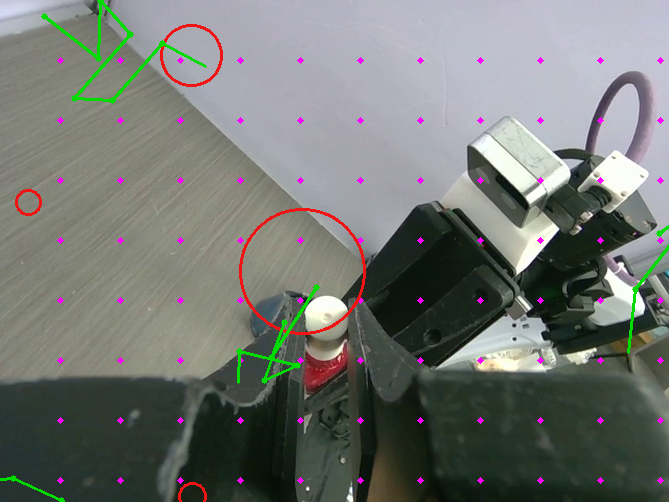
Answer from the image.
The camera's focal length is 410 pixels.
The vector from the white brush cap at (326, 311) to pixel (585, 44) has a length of 0.640 meters.
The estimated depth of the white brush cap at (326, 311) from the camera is 0.131 meters.
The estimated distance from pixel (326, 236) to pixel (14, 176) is 0.518 meters.
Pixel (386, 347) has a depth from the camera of 0.094 meters.
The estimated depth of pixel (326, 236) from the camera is 0.850 meters.
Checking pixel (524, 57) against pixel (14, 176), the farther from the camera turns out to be pixel (524, 57).
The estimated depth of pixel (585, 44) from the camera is 0.567 meters.
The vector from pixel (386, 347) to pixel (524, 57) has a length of 0.651 meters.
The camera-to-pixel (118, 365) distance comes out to 0.497 meters.
